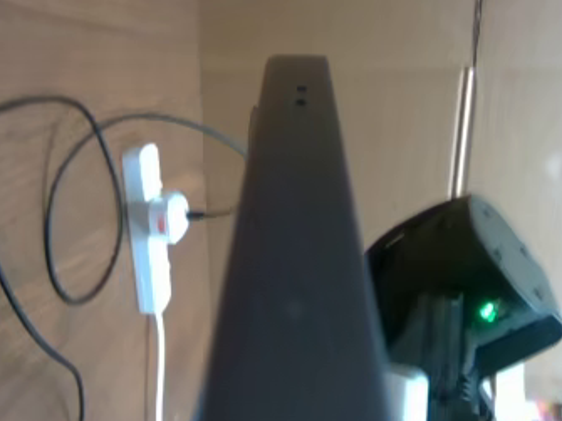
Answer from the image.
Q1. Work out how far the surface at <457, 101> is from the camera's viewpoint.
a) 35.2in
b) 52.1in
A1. a

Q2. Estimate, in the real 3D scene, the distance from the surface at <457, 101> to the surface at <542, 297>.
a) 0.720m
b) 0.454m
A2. a

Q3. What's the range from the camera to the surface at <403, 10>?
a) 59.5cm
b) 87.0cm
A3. b

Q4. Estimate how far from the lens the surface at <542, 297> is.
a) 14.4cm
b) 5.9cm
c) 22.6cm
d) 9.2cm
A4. c

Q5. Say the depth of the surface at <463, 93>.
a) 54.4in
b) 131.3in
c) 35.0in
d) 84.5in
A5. c

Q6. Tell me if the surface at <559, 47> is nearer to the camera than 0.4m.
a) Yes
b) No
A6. b

